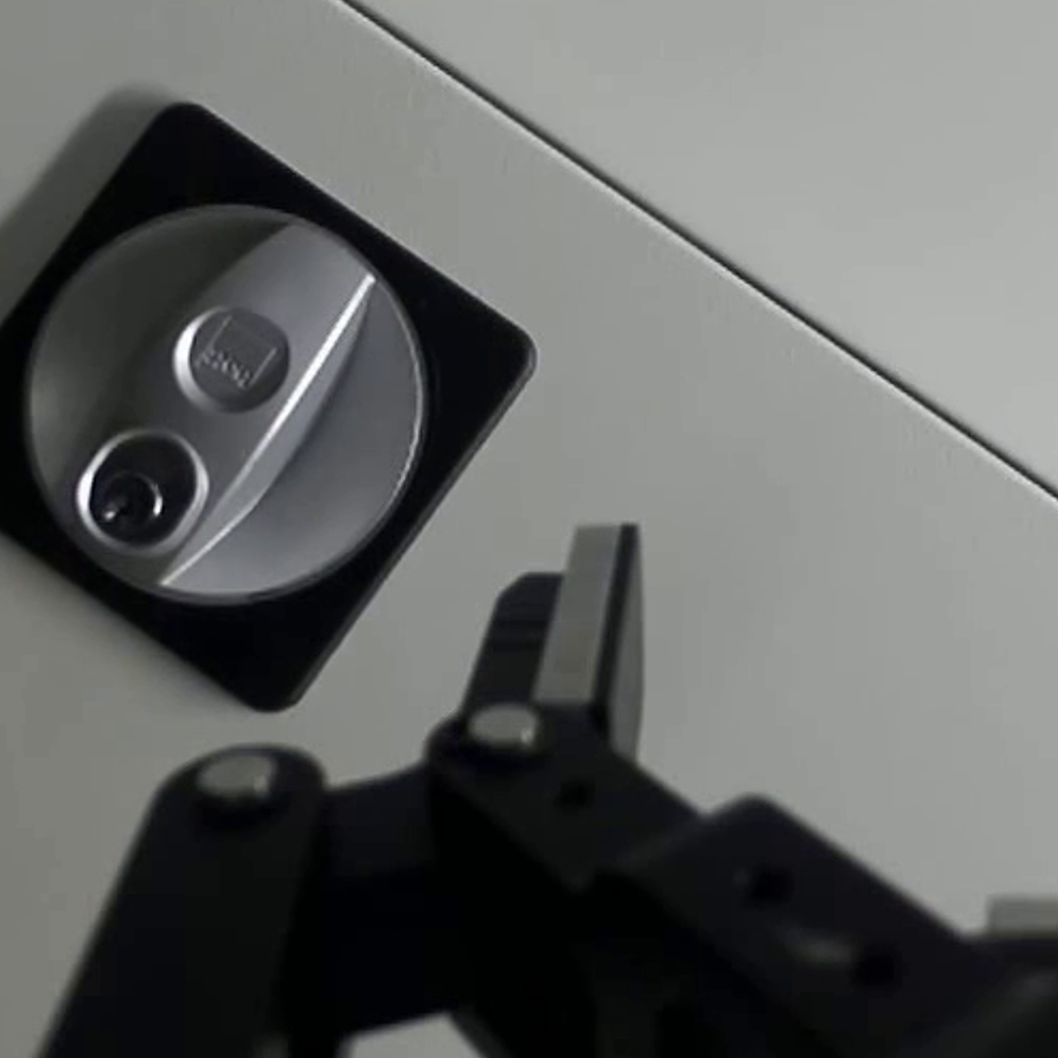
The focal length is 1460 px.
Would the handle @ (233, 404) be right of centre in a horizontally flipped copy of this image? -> yes
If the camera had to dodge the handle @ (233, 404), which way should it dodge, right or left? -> right
